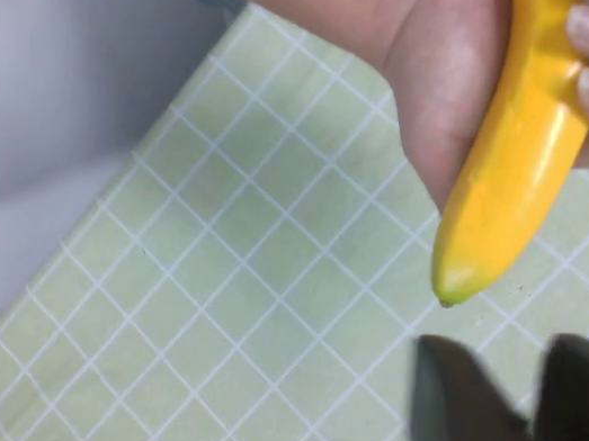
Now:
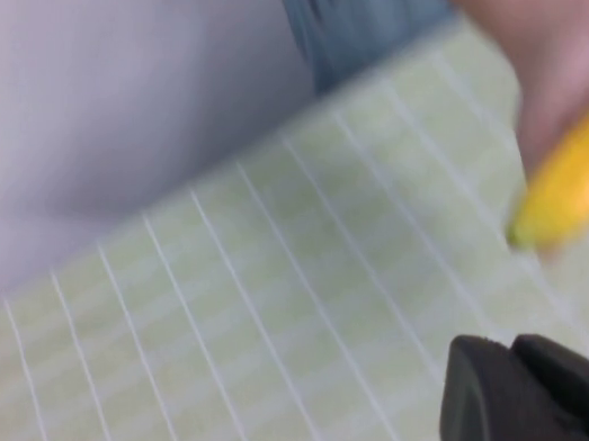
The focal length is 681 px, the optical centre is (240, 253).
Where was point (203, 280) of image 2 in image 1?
[148, 298]
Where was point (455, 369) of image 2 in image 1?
on the gripper
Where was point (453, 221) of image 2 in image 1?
[382, 163]
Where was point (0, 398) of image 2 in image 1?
out of view
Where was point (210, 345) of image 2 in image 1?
[179, 366]
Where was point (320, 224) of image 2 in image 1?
[246, 204]
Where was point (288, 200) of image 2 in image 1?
[205, 185]
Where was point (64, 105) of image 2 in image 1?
out of view
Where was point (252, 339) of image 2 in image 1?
[218, 347]
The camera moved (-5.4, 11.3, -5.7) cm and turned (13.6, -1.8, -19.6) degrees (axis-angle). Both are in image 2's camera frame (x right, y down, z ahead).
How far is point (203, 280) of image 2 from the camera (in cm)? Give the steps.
Same point in image 1: (148, 298)
Lens distortion: small
Without the rotation = (148, 298) rotated by (-13.6, 1.8, 19.6) degrees = (128, 430)
Disparity in y = 430 - 280 = 150 px
Pixels from centre = 430 - 253 = 177 px
Depth = (focal length · move down - pixels from centre · move ahead) / disparity = (681 · 11.3 - 177 · (-5.7)) / 150 = (7695.3 - (-1008.9)) / 150 = 8704.2 / 150 = 58.0 cm
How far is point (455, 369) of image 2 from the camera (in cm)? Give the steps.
Same point in image 1: it moves with the camera, so can't triangulate
Estimated depth ≈ 11.4 cm
